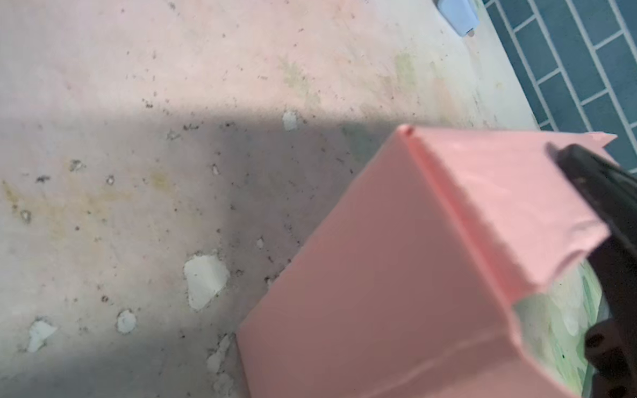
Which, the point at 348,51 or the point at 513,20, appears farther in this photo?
the point at 513,20

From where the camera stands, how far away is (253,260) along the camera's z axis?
6.15 inches

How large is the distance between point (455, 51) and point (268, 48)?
0.997 ft

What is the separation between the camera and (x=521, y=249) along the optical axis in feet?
0.228

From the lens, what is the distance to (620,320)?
0.344 feet

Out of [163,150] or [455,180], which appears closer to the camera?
[455,180]

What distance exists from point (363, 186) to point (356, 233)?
0.035 ft

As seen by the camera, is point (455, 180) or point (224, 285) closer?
point (455, 180)

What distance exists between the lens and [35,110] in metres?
0.123

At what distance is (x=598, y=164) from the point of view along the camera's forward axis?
11.7cm

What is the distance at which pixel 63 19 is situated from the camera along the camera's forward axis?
14.3 cm

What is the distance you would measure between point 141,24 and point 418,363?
0.556 ft

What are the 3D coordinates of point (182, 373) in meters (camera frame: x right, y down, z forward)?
(-0.048, 0.057, 0.119)

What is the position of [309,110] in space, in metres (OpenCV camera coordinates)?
(-0.006, -0.047, 0.221)

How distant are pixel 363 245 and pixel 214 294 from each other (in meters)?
0.079

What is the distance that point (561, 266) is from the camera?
0.245 feet

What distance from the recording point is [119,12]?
0.526 feet

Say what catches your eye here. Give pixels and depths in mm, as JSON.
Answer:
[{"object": "paper box", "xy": [393, 282], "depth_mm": 77}]
